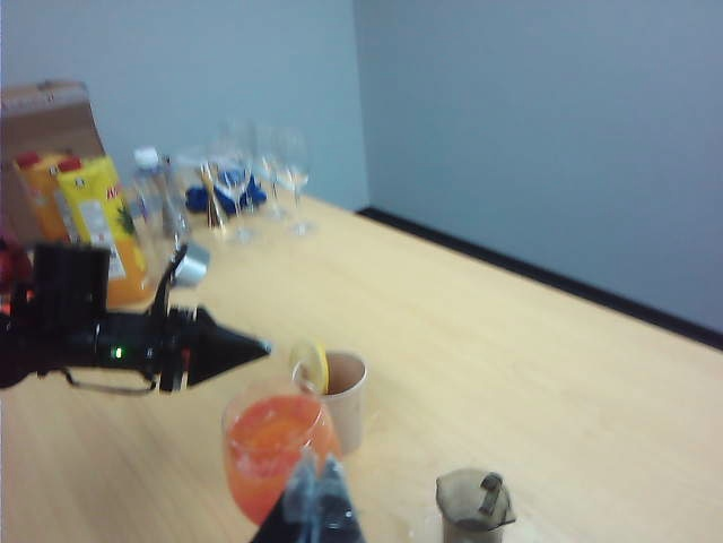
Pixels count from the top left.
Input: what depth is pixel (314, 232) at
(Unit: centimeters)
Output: approx. 104.2 centimeters
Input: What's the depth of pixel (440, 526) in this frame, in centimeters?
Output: approx. 46.7 centimeters
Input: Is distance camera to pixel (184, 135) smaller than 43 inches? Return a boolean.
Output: false
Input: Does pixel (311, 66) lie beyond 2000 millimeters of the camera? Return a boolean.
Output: true
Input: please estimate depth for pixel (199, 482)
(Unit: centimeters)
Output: approx. 52.9 centimeters
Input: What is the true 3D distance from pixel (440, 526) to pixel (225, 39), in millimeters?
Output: approx. 2132 millimeters
